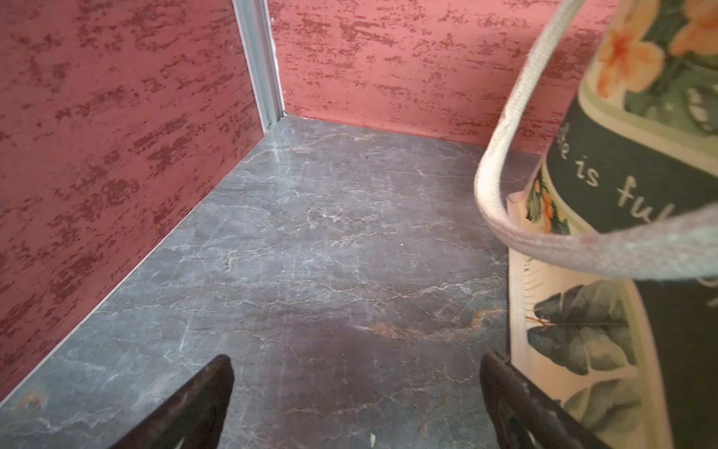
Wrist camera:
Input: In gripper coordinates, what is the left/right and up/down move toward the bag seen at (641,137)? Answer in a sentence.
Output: Shift 12.9 cm to the right and 6.9 cm up.
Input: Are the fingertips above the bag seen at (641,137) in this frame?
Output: No.
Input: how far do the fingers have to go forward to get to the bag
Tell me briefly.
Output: Still 5.5 cm.
